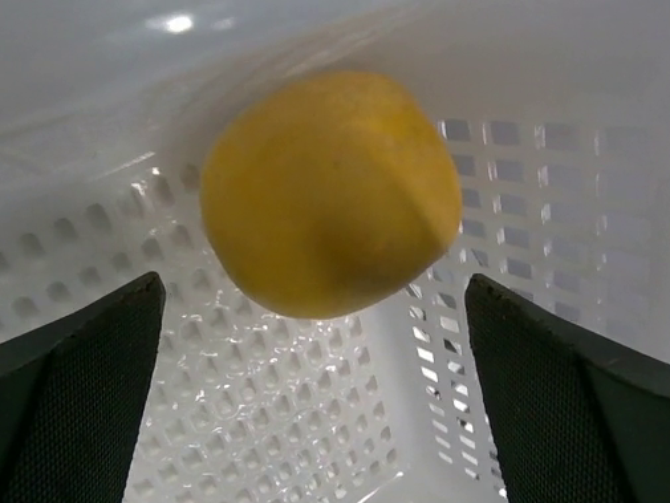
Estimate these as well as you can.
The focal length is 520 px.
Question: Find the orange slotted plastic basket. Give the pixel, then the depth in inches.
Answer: I can't tell, because I don't see any orange slotted plastic basket.

